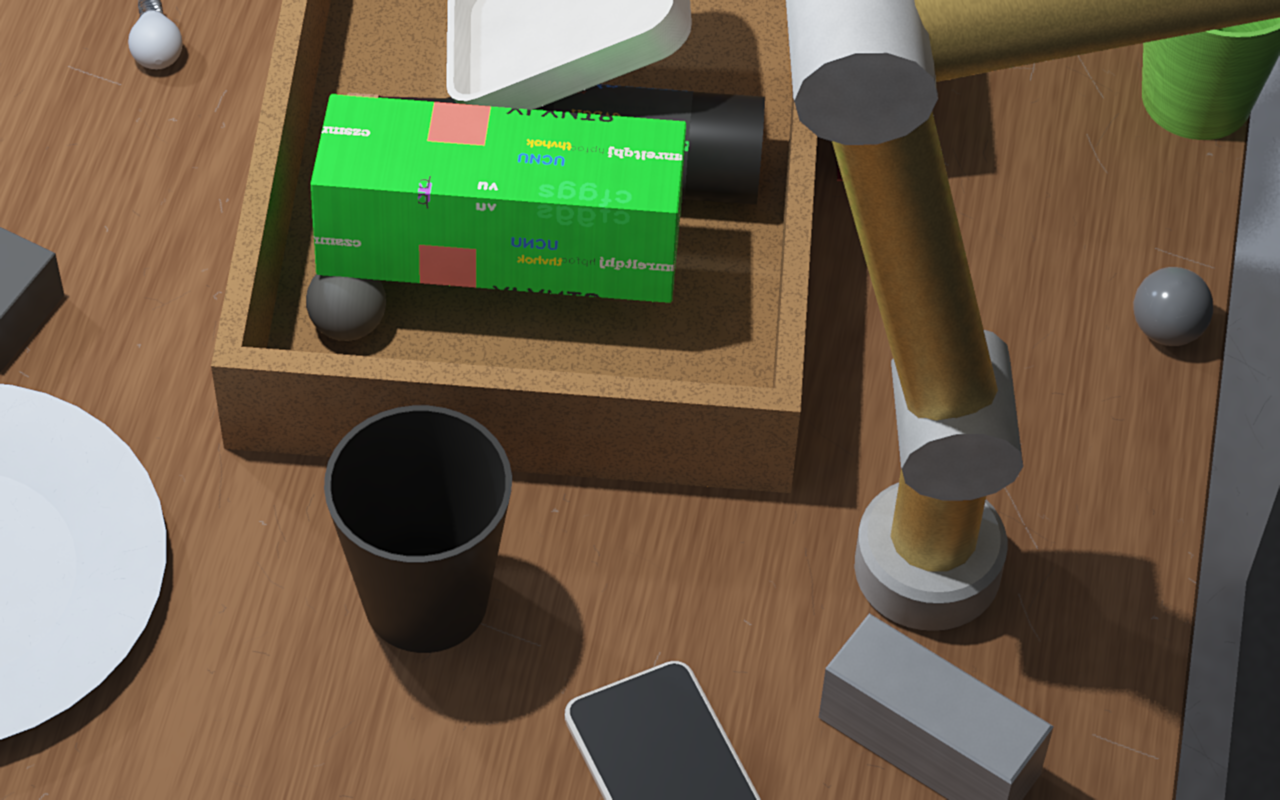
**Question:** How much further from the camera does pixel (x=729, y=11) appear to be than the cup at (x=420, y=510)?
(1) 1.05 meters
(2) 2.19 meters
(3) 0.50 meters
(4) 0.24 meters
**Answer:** (4) 0.24 meters

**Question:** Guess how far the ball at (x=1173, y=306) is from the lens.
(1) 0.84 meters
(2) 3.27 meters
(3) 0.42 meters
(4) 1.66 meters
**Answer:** (4) 1.66 meters

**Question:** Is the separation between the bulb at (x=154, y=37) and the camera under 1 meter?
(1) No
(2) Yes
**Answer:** (1) No

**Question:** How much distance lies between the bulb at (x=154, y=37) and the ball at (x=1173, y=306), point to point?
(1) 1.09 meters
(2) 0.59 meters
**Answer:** (2) 0.59 meters

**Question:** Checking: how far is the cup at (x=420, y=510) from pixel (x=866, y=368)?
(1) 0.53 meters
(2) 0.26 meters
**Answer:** (2) 0.26 meters

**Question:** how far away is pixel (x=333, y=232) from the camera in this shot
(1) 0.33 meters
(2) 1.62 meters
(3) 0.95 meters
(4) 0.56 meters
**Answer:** (2) 1.62 meters

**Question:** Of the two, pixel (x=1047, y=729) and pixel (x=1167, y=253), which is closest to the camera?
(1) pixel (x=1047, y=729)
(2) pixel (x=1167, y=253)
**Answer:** (1) pixel (x=1047, y=729)

